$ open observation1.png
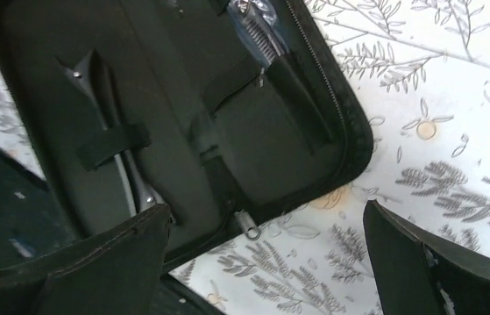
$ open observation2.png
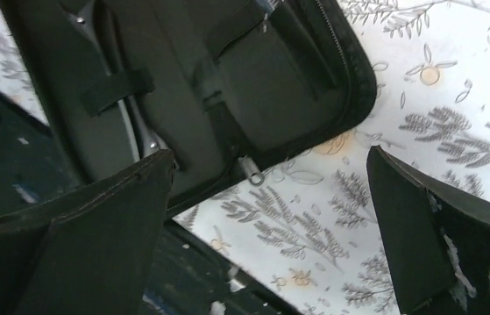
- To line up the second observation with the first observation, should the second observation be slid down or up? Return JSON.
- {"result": "down"}
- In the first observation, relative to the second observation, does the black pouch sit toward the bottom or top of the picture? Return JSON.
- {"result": "bottom"}
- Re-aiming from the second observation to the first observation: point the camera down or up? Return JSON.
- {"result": "up"}
